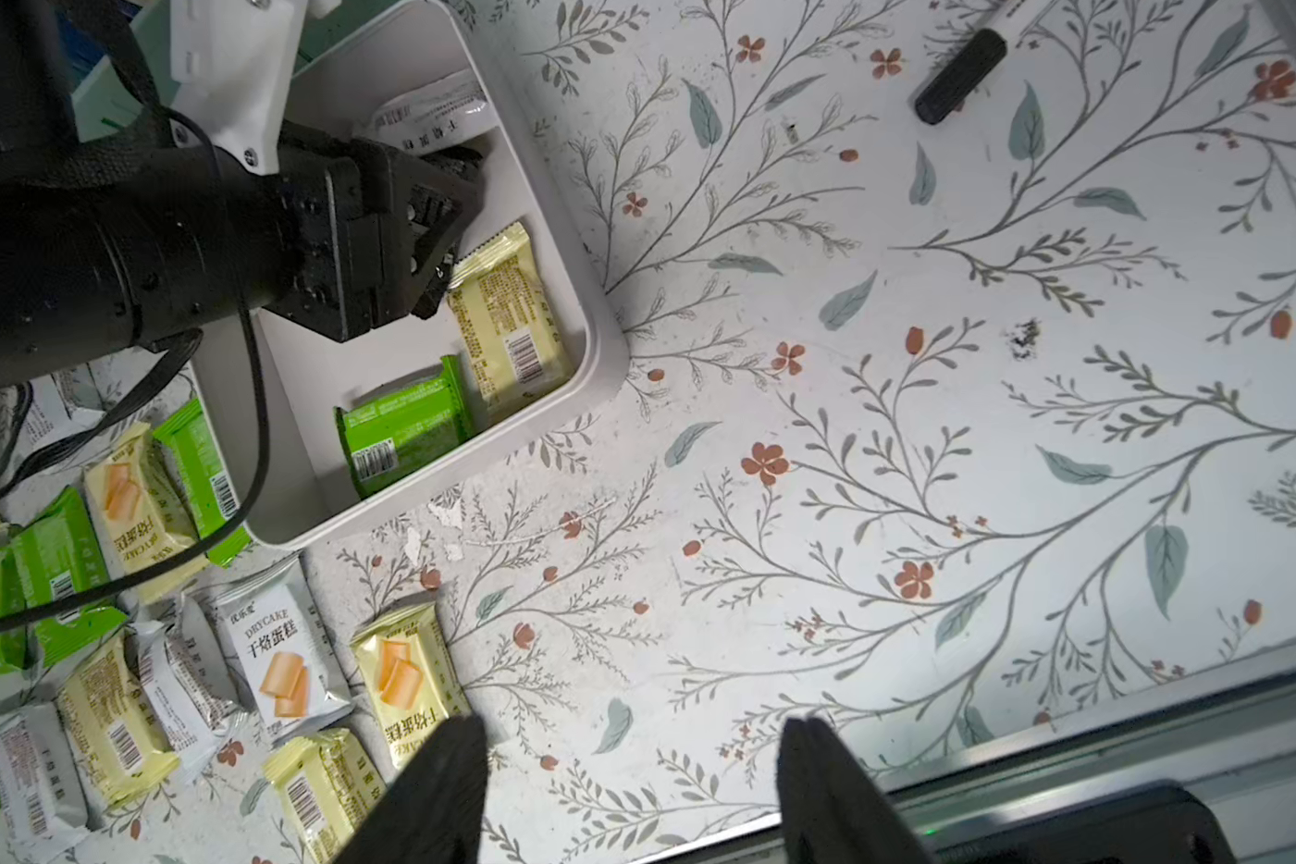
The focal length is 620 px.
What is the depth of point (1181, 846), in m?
0.24
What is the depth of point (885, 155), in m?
0.28
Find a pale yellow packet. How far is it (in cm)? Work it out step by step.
Position in the image: (507, 323)
Opposite edges: (463, 337), (548, 308)
Span in the image = √((548 - 463)² + (337 - 308)²) = 90 px
Actual span ≈ 4.5 cm
Depth = focal length × actual span / span in the image = 620 × 4.5 / 90 = 31.0 cm
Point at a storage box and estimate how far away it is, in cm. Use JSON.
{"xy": [599, 350], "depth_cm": 26.0}
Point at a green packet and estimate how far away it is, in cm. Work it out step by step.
Position in the image: (402, 426)
Opposite edges: (345, 456), (465, 396)
Span in the image = √((465 - 345)² + (456 - 396)²) = 134 px
Actual span ≈ 7.0 cm
Depth = focal length × actual span / span in the image = 620 × 7.0 / 134 = 32.4 cm
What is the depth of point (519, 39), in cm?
33.1
